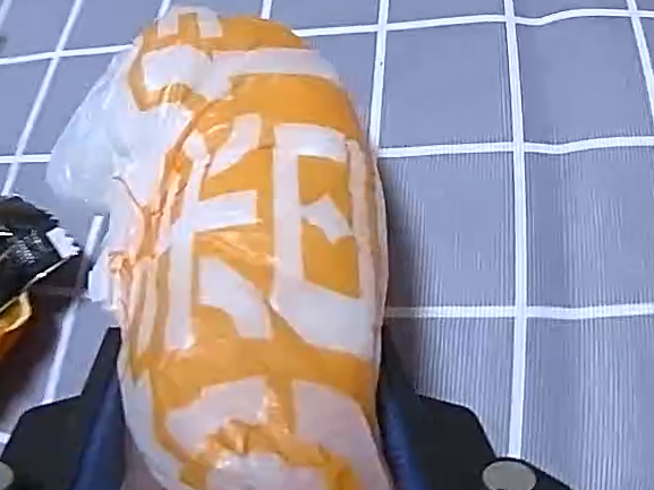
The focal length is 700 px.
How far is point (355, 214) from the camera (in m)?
0.106
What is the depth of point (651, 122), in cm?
13.9
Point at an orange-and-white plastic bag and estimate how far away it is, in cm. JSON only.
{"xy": [221, 146], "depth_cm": 11.3}
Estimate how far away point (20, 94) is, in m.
0.208
